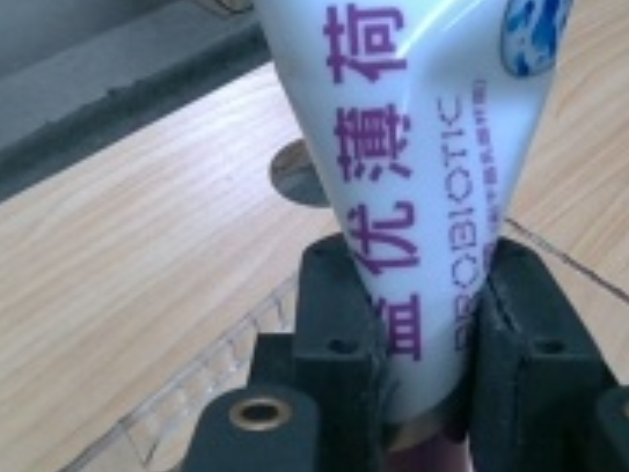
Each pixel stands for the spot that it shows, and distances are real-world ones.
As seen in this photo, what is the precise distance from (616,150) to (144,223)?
0.700ft

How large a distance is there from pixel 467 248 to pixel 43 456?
205mm

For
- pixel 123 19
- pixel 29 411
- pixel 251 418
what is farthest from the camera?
pixel 123 19

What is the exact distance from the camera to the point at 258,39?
155.6 centimetres

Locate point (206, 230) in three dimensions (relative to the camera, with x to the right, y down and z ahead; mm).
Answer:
(-44, -2, 316)

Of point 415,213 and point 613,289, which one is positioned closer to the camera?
point 415,213

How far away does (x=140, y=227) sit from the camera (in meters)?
0.320

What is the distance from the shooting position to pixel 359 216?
0.276 ft

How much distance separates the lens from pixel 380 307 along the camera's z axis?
3.45 inches

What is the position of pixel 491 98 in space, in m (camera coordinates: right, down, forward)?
(0.019, -0.015, 0.081)

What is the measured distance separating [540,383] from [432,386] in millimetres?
17

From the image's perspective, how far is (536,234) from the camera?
306mm

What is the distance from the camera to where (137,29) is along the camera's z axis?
1.601 m

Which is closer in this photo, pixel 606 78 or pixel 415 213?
pixel 415 213

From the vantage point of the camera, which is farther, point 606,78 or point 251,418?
point 606,78

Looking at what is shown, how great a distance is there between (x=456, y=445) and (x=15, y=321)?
9.15 inches

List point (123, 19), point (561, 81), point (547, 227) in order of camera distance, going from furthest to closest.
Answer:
point (123, 19)
point (561, 81)
point (547, 227)

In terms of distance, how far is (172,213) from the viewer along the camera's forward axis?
0.324 meters

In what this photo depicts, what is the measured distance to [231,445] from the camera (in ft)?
0.220

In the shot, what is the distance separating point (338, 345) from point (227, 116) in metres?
0.304

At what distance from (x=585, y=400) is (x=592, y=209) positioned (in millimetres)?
256

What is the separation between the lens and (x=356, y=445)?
7.9 cm

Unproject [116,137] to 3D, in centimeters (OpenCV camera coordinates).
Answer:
(-34.9, -17.4, 135.0)
